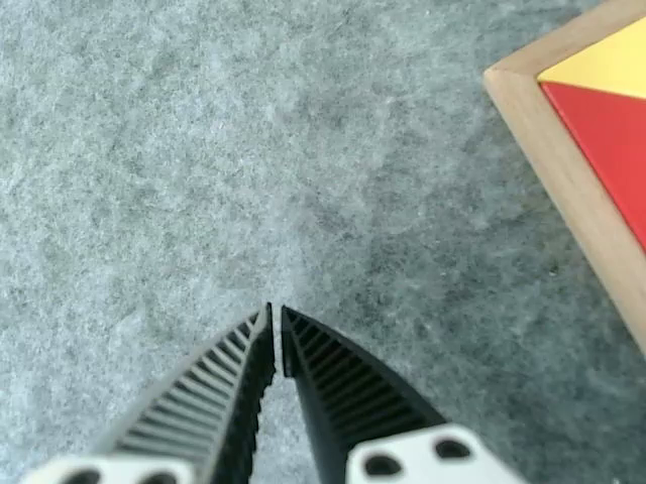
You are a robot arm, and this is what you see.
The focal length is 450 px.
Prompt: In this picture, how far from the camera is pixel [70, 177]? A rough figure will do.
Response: 0.19 metres

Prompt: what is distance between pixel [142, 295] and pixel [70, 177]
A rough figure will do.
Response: 0.06 metres

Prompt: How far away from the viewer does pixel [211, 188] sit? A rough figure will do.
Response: 0.17 metres

